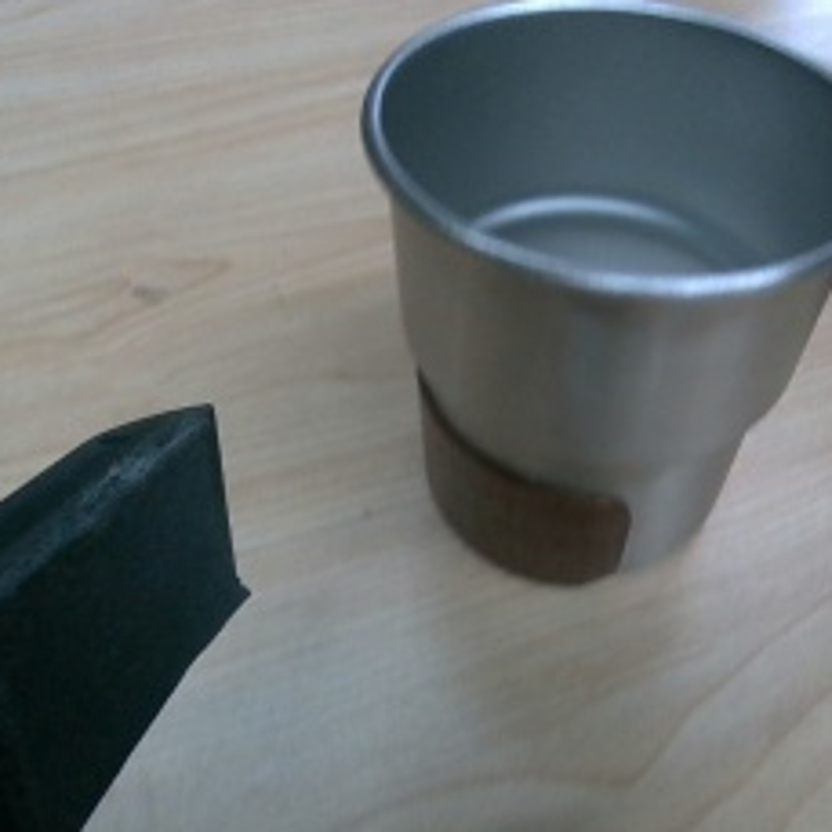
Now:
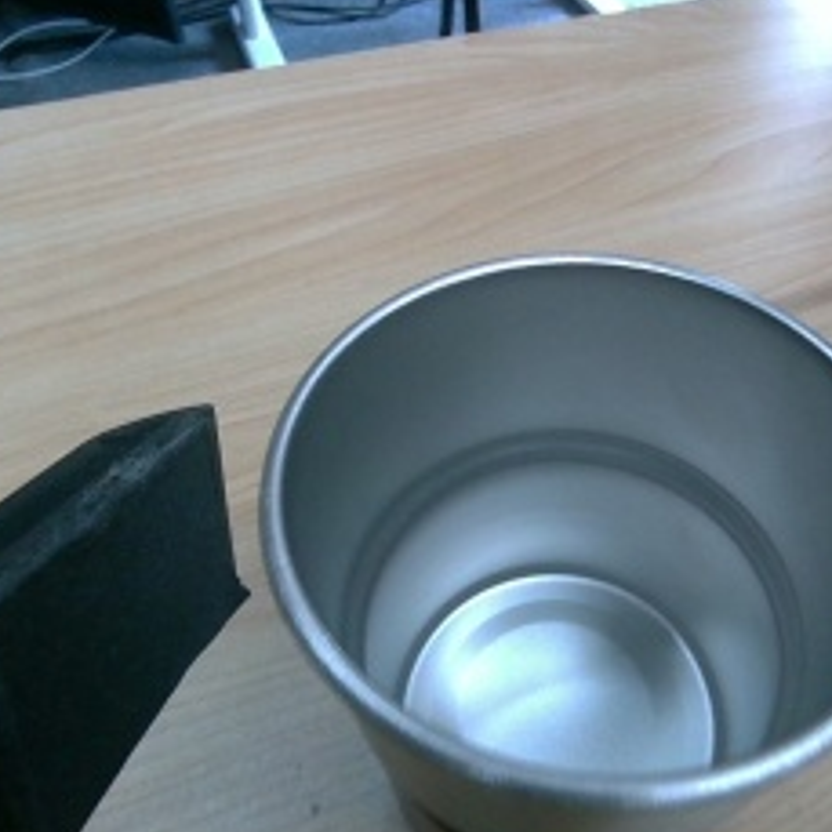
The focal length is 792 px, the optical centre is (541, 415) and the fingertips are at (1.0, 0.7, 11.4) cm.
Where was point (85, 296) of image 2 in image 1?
[143, 130]
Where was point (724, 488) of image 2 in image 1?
[726, 229]
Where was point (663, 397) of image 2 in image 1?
[674, 149]
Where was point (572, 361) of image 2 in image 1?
[596, 113]
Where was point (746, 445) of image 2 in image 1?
[746, 180]
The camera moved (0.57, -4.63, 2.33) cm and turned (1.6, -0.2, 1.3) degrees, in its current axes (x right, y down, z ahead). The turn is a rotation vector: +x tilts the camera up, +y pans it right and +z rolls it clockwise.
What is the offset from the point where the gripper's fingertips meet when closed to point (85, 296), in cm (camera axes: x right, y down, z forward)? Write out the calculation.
Same point in image 1: (143, 130)
Lens distortion: small
Without the rotation = (143, 130) rotated by (-1.6, 0.2, -1.3) degrees = (144, 164)
Shift in y = 164 - 296 = -132 px
Pixels from centre = 164 - 415 = -251 px
Depth = (focal length * move down - pixels from centre * move ahead) / shift = (792 * (-4.63) - (-251) * 2.33) / (-132) = (-3666.96 - (-584.83)) / (-132) = -3082.13 / (-132) = 23.3 cm
Right of the camera: about -13.6 cm
Down from the camera: about -3.5 cm
From the fingertips = (right, down, depth) - fingertips = (-13.6, -3.5, 23.3) - (1.0, 0.7, 11.4) = (-14.6, -4.2, 11.9) cm
Would closing now pinch that exact spot? no
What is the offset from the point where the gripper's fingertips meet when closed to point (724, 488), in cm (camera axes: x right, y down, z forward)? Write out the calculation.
Same point in image 1: (726, 229)
Lens distortion: small
Without the rotation = (726, 229) rotated by (-1.6, 0.2, -1.3) degrees = (724, 248)
Shift in y = 248 - 488 = -240 px
Pixels from centre = 248 - 415 = -167 px
Depth = (focal length * move down - pixels from centre * move ahead) / shift = (792 * (-4.63) - (-167) * 2.33) / (-240) = (-3666.96 - (-389.11)) / (-240) = -3277.85 / (-240) = 13.7 cm
Right of the camera = (x - centre x) * depth / focal length = (724 - 541) * 13.7 / 792 = 3.2 cm
Down from the camera = (y - centre y) * depth / focal length = (488 - 415) * 13.7 / 792 = 1.3 cm
From the fingertips = (right, down, depth) - fingertips = (3.2, 1.3, 13.7) - (1.0, 0.7, 11.4) = (2.2, 0.6, 2.3) cm
Would closing now pinch that exact spot? no
